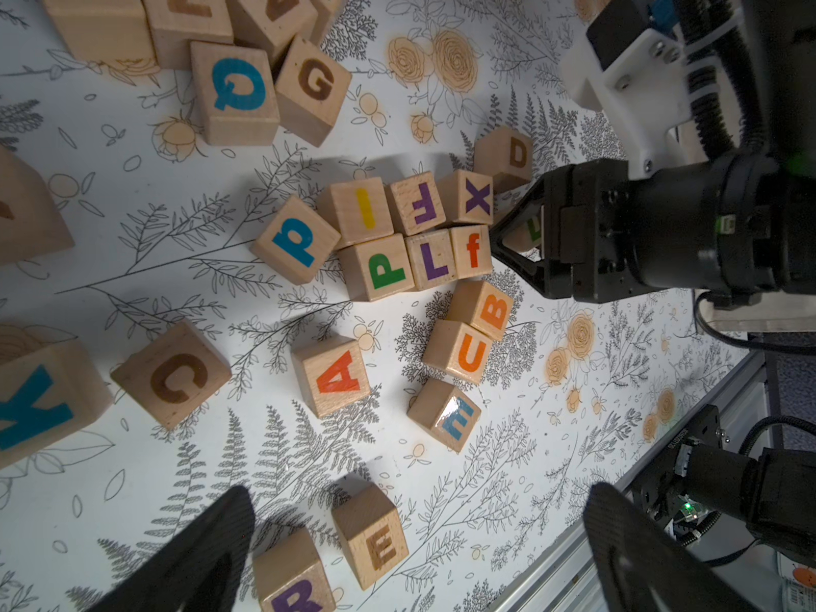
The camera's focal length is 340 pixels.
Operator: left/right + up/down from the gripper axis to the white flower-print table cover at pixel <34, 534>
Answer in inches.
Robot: Left by 6.1 in / down by 2.1 in.
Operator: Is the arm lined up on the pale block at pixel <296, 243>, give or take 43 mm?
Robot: No.
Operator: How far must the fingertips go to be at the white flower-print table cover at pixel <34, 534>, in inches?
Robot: Around 6.5 in.
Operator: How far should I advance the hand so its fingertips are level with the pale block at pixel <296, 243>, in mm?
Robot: Around 94 mm.
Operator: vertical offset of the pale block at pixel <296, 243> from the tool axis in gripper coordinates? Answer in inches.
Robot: Up by 1.5 in.
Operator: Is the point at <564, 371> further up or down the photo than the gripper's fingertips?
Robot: Up.
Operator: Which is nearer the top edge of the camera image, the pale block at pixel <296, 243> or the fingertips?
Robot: The pale block at pixel <296, 243>.
